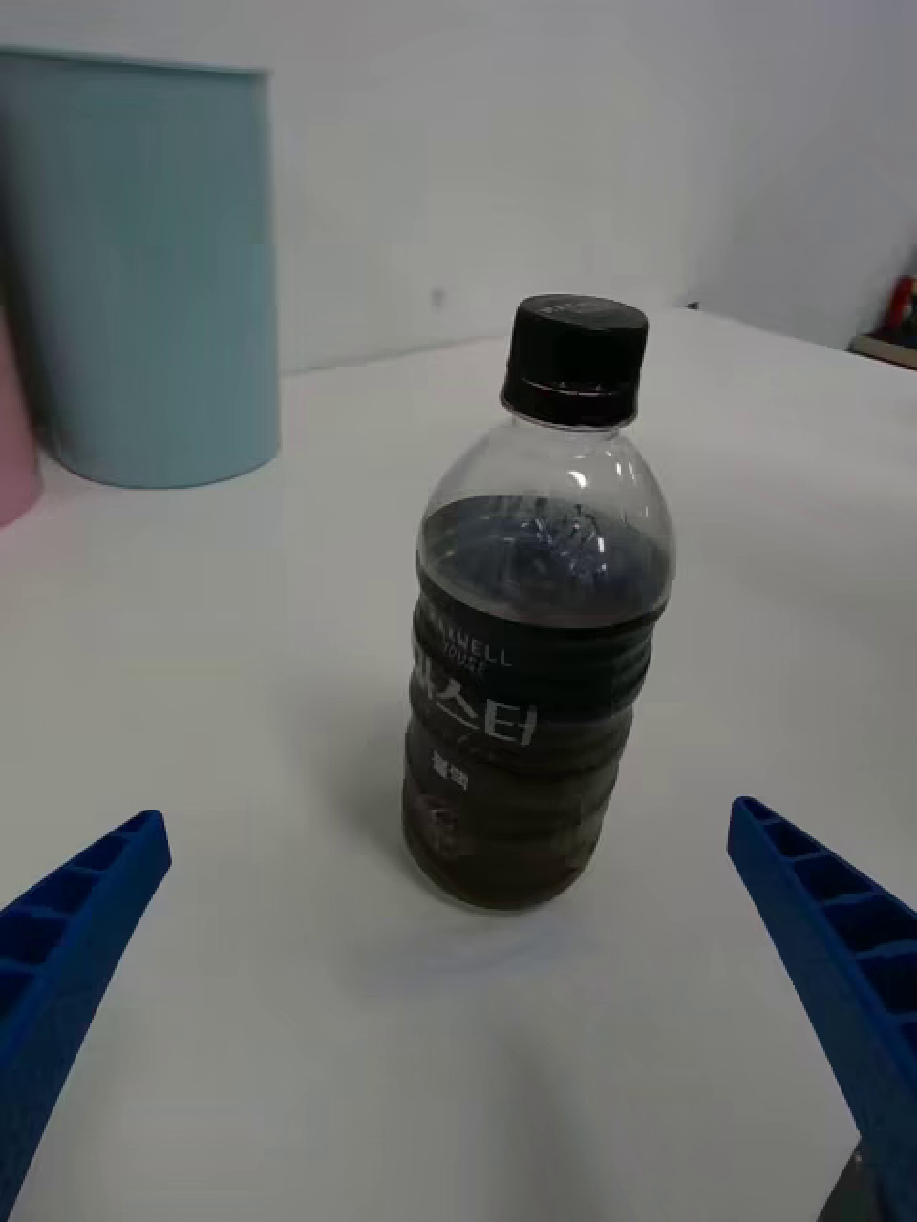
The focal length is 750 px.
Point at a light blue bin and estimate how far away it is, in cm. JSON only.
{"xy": [138, 268], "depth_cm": 39.2}
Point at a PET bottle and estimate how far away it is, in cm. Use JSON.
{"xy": [533, 632], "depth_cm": 17.8}
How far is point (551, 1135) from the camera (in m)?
0.195
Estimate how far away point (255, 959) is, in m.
0.225
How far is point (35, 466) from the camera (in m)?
0.445
